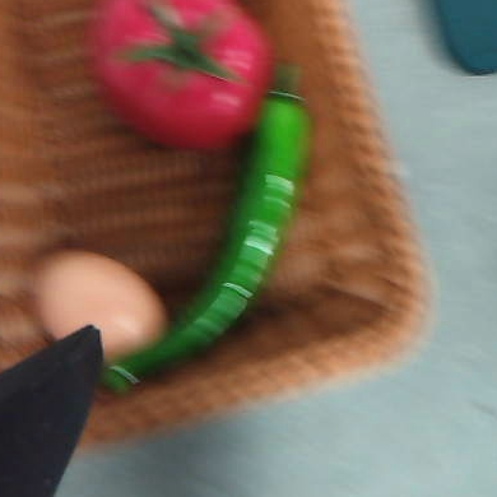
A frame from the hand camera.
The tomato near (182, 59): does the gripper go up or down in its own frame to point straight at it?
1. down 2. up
2
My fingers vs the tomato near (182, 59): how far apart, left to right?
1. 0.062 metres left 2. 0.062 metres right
1
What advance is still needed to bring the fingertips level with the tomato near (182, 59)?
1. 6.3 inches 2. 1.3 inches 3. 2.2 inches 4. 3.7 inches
1
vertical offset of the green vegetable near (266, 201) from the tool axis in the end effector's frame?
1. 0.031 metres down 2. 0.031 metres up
1
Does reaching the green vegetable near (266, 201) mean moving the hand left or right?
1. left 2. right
1
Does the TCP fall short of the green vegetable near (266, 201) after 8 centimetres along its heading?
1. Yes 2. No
1
